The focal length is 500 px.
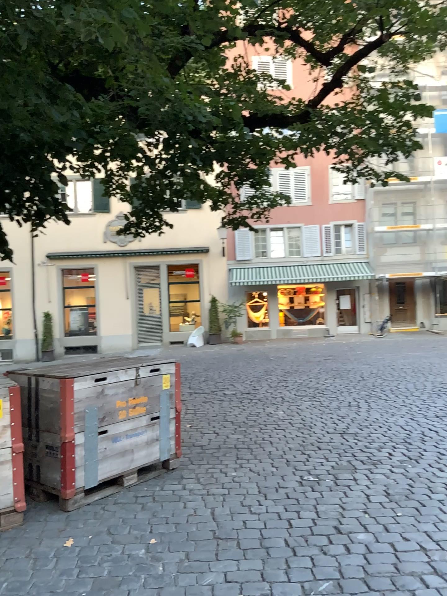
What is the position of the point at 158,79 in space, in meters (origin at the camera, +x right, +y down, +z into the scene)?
(-0.58, -1.93, 4.52)

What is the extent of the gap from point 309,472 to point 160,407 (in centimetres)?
137

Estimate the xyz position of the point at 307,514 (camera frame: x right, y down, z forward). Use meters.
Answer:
(0.57, 1.50, 3.34)

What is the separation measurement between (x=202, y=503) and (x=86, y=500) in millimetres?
853

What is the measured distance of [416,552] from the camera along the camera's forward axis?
112 inches

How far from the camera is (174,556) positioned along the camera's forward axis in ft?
9.37

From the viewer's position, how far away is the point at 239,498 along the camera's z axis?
12.0 feet

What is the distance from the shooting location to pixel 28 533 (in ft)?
10.4

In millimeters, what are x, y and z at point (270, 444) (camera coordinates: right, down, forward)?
(472, 1521, 4938)

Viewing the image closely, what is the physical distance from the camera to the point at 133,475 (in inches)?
161

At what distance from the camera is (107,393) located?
3.84 meters

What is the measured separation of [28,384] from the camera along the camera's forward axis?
3709 millimetres

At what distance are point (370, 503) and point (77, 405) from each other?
2.21 m

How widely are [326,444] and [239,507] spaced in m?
1.67

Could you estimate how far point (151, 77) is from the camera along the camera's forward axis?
4.49 meters

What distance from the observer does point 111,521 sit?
130 inches
